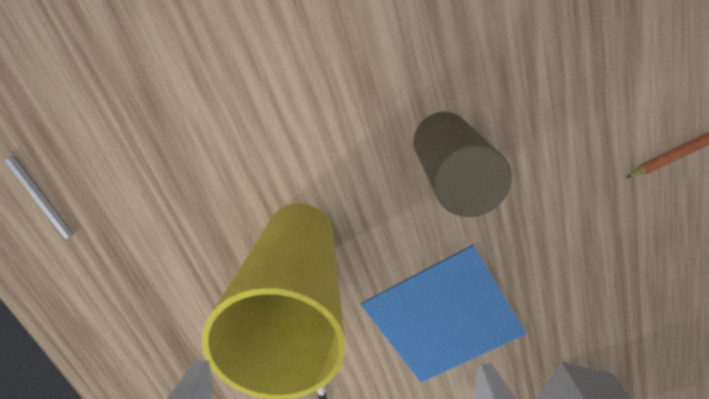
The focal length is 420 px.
Okay, the tile at [444, 315] versus the spot at pixel [113, 99]: which one's closer to the camera? -> The spot at pixel [113, 99]
Quick one: depth of the cup at [280, 327]? -> 0.249 m
Is the spot at pixel [270, 130] located more distant from the camera compared to the cylinder at [461, 165]? -> Yes
Given the spot at pixel [623, 135] and the spot at pixel [478, 303], return the one farther from the camera. -> The spot at pixel [478, 303]
From the camera, how far is the spot at pixel [535, 277]? -> 0.320 m
how far the spot at pixel [270, 130] from the cup at [280, 327] -> 0.124 m
Please tell me the depth of the spot at pixel [156, 173] as seen from the camera. -> 0.283 m
Estimate the camera's range to the spot at pixel [18, 252]. -> 0.306 m
